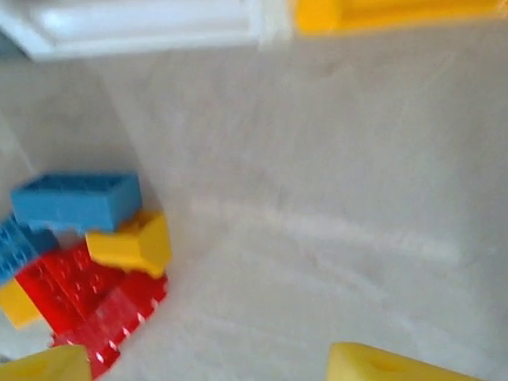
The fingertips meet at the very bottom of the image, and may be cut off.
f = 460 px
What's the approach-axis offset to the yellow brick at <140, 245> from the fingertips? 12.7 centimetres
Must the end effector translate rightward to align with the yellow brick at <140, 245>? no
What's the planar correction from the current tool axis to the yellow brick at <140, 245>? 3.1 centimetres left and 5.1 centimetres down
